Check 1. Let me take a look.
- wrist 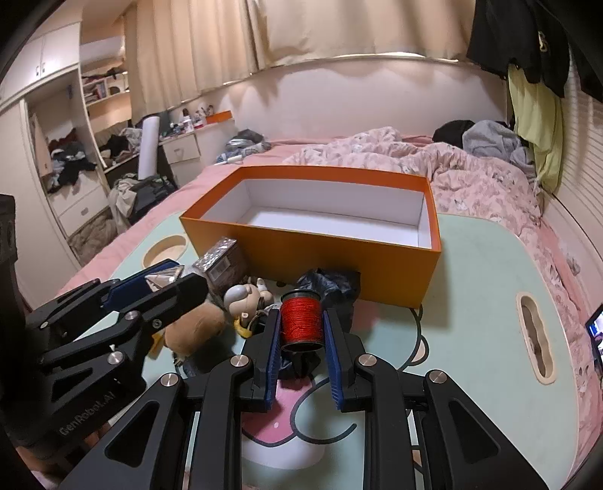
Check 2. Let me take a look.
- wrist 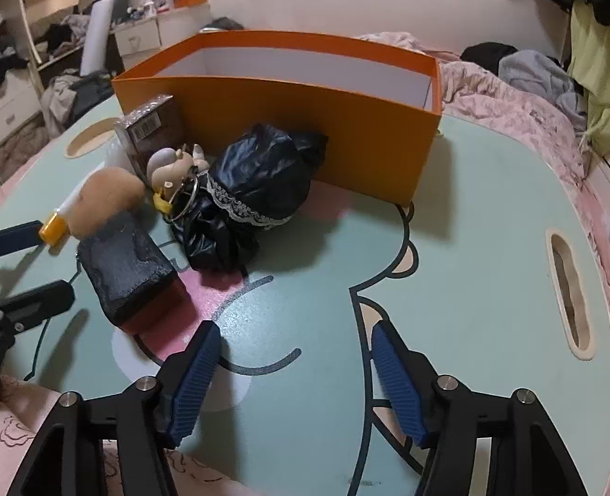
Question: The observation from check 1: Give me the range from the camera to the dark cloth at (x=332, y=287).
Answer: 14.4 cm

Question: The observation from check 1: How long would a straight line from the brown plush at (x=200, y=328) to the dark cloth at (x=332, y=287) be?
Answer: 10.3 cm

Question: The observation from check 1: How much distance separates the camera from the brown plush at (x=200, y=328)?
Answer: 15.9 cm

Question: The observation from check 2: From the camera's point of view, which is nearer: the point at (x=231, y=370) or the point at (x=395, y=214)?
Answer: the point at (x=231, y=370)

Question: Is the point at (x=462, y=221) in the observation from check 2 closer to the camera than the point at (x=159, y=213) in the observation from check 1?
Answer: yes

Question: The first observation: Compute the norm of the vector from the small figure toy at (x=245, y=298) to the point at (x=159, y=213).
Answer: 101.6 cm

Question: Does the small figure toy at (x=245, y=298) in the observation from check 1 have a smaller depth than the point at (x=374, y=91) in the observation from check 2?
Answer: yes

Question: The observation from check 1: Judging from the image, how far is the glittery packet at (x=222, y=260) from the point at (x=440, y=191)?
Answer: 76.9 cm

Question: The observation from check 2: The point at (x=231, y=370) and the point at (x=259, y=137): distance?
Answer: 10.5 cm

